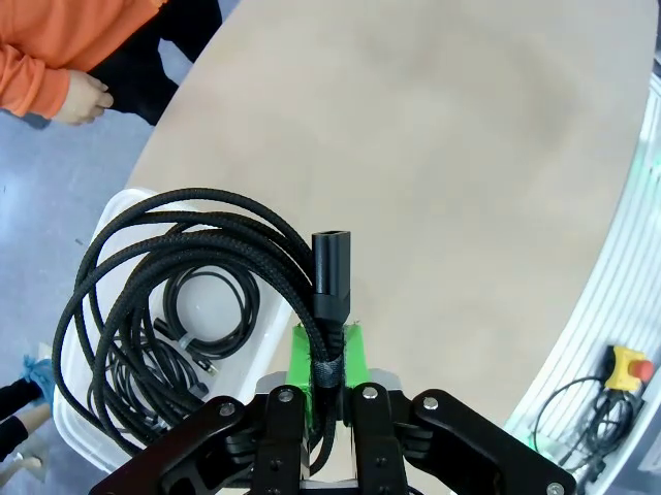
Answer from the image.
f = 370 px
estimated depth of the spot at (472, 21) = 0.414 m
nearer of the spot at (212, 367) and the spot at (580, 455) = The spot at (212, 367)
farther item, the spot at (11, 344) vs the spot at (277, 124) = The spot at (11, 344)
